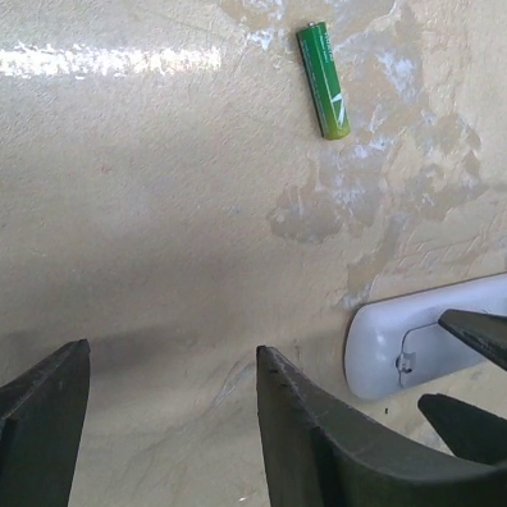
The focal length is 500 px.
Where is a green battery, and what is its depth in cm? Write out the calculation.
Position in the image: (314, 42)
Edge pixels: (309, 25), (337, 138)
Span in pixels = sqrt((337 - 309)**2 + (138 - 25)**2) = 116 px
True span ~ 4.2 cm
Distance = focal length * true span / span in pixels = 500 * 4.2 / 116 = 18.1 cm
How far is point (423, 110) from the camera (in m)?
0.223
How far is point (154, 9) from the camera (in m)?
0.162
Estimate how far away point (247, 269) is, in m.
0.201
